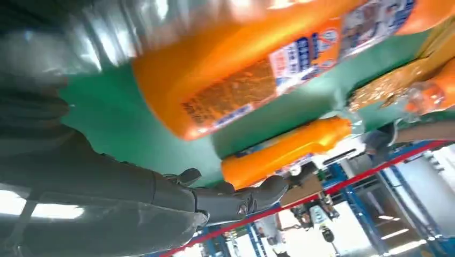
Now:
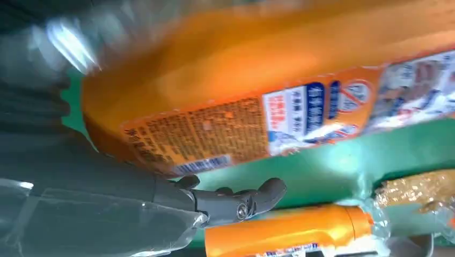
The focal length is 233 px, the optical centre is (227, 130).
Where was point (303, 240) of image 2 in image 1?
[302, 153]
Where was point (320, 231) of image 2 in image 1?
[312, 142]
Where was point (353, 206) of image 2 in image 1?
[333, 117]
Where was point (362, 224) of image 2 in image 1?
[343, 128]
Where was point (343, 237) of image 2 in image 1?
[330, 142]
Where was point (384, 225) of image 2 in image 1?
[359, 124]
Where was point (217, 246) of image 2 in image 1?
[234, 177]
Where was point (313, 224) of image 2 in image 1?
[306, 139]
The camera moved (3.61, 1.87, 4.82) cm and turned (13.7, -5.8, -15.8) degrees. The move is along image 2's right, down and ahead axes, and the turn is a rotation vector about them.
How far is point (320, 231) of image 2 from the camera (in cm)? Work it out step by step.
Match in image 1: (312, 142)
Lens distortion: small
With the camera's turn undone = (312, 142) rotated by (-13.7, 5.8, 15.8) degrees = (330, 230)
Shift in x = 330 - 320 = 10 px
Pixels from centre = 330 - 227 = 103 px
Depth = (focal length * move right - pixels from centre * move ahead) / shift = (233 * 3.61 - 103 * 4.82) / 10 = (841.13 - 496.46) / 10 = 344.67 / 10 = 34.5 cm
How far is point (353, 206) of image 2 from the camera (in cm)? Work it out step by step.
Match in image 1: (333, 117)
Lens distortion: small
With the camera's turn undone = (333, 117) rotated by (-13.7, 5.8, 15.8) degrees = (358, 209)
Shift in x = 358 - 353 = 5 px, too small to triangulate
Estimated depth ≈ 38.1 cm
